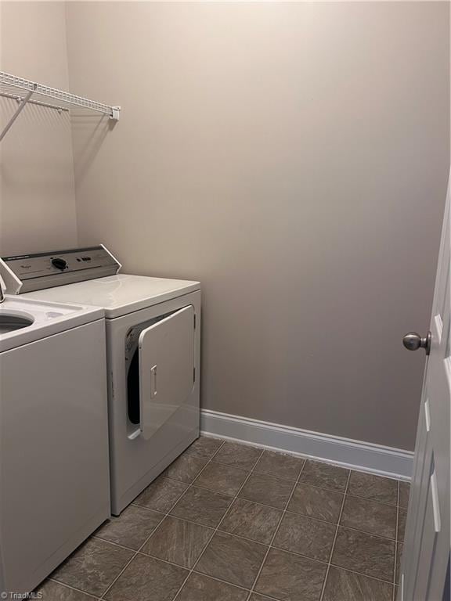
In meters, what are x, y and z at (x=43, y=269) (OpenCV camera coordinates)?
(-0.86, -0.15, 2.02)

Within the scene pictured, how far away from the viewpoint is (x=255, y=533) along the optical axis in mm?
1726

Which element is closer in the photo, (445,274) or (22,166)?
(445,274)

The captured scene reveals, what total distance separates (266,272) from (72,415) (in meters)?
1.14

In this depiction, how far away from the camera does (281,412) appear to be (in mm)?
2283

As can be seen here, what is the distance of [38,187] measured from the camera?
2281mm

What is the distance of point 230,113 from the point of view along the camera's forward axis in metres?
2.09

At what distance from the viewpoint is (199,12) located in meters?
2.05

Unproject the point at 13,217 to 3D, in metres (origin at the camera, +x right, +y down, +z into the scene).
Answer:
(-1.06, -0.41, 2.15)

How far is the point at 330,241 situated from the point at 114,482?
1422mm

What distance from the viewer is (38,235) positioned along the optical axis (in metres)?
2.31

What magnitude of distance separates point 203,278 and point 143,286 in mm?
357

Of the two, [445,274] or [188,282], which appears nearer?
[445,274]

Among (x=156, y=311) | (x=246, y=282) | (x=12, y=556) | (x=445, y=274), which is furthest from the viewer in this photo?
(x=246, y=282)

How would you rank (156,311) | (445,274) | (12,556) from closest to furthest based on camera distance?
(445,274)
(12,556)
(156,311)

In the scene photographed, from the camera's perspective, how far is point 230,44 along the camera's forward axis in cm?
203

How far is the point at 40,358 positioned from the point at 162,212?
1.20m

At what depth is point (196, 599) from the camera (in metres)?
1.43

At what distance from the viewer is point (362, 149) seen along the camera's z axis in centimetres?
190

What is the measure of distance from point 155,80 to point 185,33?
265 mm

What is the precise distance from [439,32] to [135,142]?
1.48m

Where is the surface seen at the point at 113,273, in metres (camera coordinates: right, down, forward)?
(-0.63, -0.15, 2.41)

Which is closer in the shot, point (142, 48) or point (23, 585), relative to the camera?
point (23, 585)
